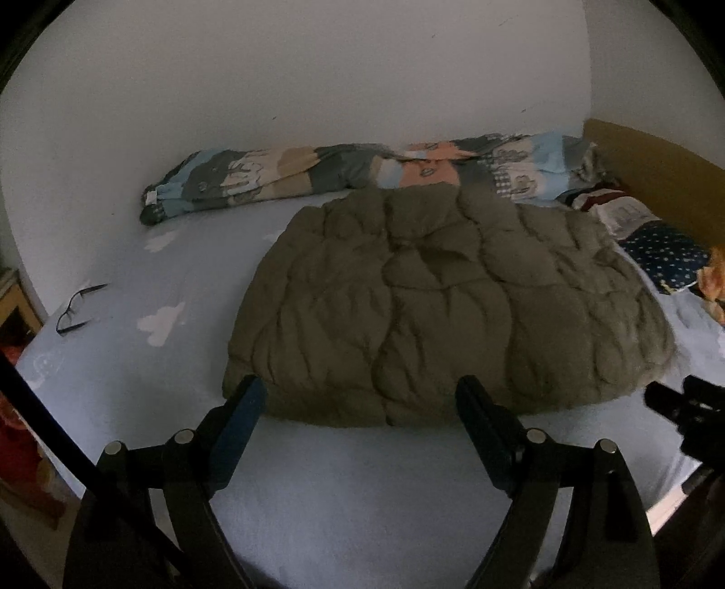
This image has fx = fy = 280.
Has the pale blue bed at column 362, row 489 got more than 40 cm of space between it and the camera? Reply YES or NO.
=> NO
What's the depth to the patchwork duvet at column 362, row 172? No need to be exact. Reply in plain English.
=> Along the camera's viewing axis, the patchwork duvet at column 362, row 172 is 76 cm out.
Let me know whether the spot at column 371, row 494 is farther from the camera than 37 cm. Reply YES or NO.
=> NO
